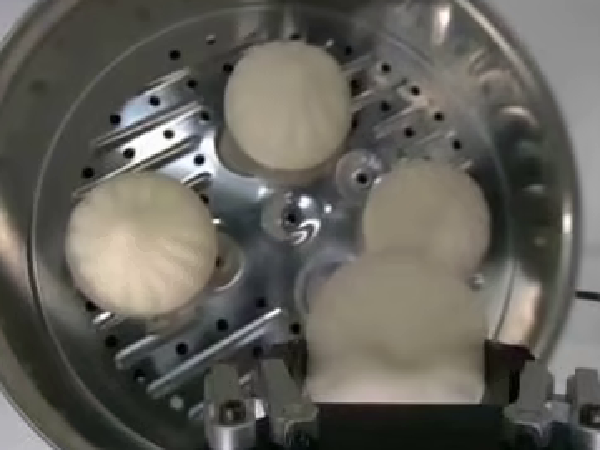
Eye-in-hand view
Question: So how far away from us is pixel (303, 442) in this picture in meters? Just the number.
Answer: 0.149

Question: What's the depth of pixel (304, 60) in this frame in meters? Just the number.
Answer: 0.307

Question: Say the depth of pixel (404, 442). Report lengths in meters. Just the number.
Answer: 0.149

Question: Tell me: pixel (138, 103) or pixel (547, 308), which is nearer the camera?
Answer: pixel (547, 308)

